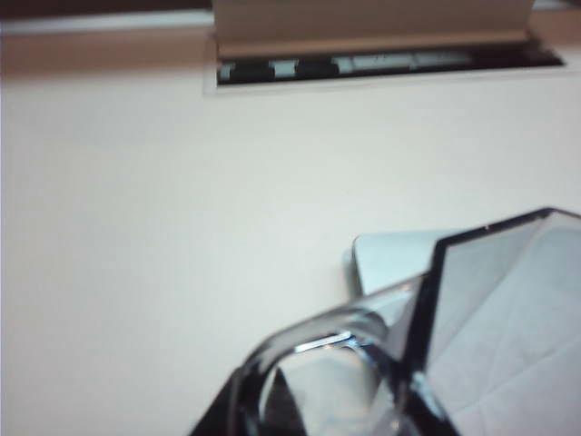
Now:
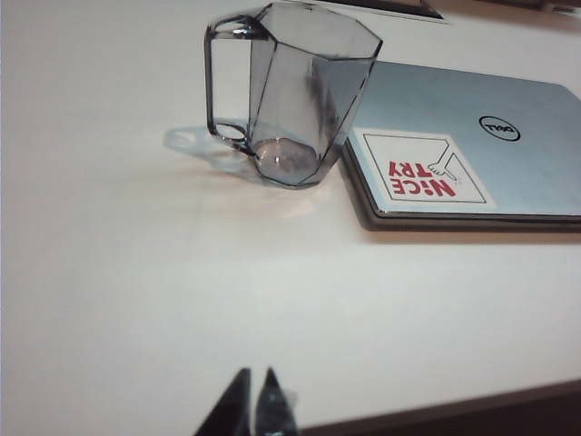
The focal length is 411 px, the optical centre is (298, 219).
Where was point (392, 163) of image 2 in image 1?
out of view
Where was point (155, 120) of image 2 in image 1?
out of view
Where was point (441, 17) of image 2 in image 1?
[560, 62]
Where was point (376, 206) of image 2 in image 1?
out of view
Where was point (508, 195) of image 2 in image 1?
out of view
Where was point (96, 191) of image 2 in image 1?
out of view
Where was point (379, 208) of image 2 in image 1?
out of view
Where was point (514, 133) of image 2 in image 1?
out of view
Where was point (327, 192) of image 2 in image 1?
out of view
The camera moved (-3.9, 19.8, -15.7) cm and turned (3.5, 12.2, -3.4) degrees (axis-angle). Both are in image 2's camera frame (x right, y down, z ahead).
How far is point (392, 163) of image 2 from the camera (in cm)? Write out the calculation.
Same point in image 1: out of view, so can't triangulate
Depth ~ 31.4 cm
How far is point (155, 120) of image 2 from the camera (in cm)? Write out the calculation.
Same point in image 1: out of view, so can't triangulate
Depth ~ 32.4 cm
